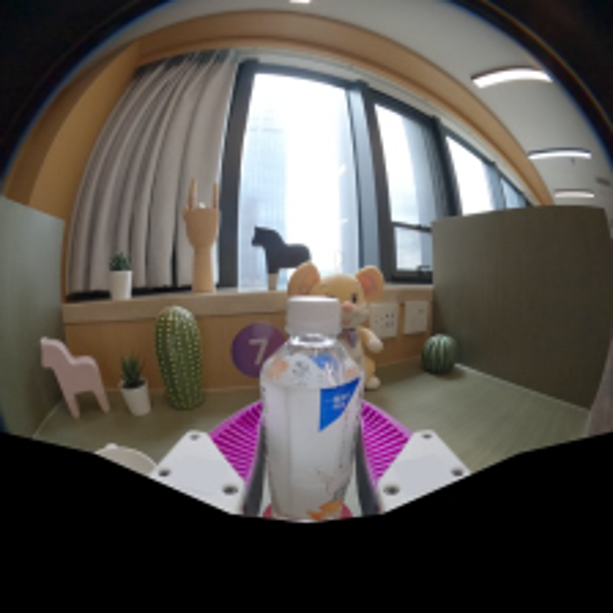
What is the depth value of the point at (220,127)? [inches]
Answer:
Depth: 28 inches.
Kindly provide the distance between the point at (239,206) and the point at (198,373). [inches]
Answer:
roughly 30 inches
depth check: the point at (198,373) beyond the point at (452,231)? Write 1 for yes and 0 for no.
Answer:
0
